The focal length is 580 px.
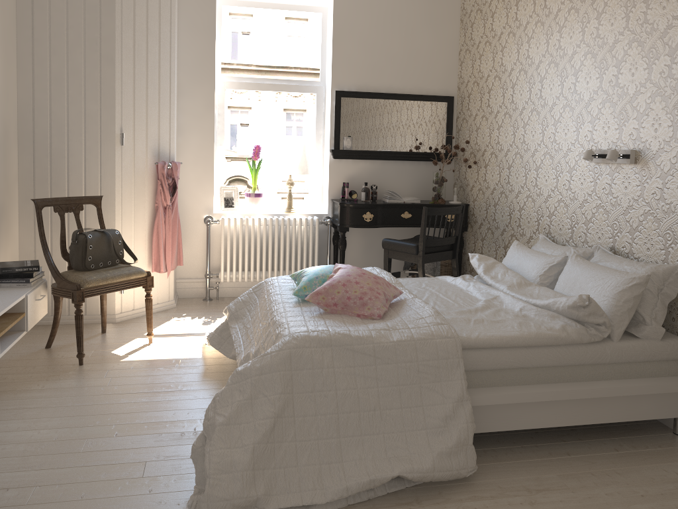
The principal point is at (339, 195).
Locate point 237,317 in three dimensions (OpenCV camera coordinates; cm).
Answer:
(-55, 66, 317)

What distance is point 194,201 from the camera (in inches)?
186

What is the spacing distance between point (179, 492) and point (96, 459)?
43 cm

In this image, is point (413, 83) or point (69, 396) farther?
point (413, 83)

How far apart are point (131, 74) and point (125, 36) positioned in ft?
0.83

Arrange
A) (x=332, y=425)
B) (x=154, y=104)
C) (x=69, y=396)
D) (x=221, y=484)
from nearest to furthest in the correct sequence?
1. (x=221, y=484)
2. (x=332, y=425)
3. (x=69, y=396)
4. (x=154, y=104)

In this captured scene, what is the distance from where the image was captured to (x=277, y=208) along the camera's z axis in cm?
514

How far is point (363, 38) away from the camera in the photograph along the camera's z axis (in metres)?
4.91

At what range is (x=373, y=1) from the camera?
4.91m

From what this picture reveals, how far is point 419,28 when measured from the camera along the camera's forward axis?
197 inches

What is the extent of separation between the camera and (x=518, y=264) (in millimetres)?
3365

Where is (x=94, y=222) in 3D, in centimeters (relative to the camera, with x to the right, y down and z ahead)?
(-166, 18, 397)

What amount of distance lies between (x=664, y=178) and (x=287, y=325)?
1.88 meters

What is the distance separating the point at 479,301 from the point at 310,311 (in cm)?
91

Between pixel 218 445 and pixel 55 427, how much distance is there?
100 centimetres

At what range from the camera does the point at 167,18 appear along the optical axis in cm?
427

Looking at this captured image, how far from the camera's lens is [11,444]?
2359mm

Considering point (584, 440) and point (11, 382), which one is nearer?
point (584, 440)

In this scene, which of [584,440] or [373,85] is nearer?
[584,440]

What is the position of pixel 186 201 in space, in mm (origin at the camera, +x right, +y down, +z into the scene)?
(-1233, 50, 4720)

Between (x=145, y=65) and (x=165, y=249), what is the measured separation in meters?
1.33

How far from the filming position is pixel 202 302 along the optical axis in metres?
4.64

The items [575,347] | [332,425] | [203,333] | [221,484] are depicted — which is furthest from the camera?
[203,333]
